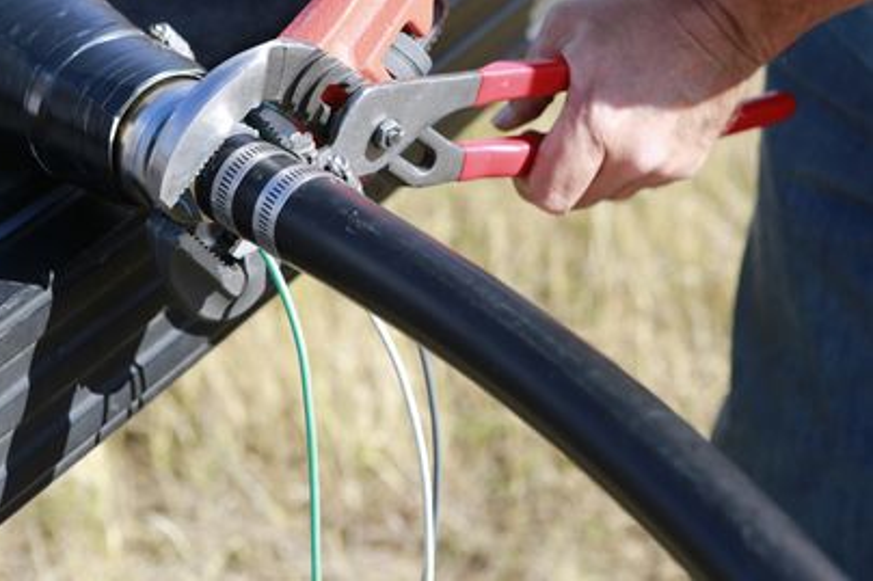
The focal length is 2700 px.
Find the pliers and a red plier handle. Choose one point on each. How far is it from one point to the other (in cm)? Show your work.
Pliers: pixel (439, 98), depth ≈ 120.8 cm
Red plier handle: pixel (549, 87), depth ≈ 125.8 cm
Offset across the image ≈ 5.3 cm
Depth offset = 125.8 − 120.8 = 5.0 cm
Straight-line distance = √(offset across the image² + depth offset²) = √(5.3² + 5.0²) = 7.3 cm
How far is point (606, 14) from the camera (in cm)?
125.5
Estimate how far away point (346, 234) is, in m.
1.031
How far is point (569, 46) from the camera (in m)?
1.260
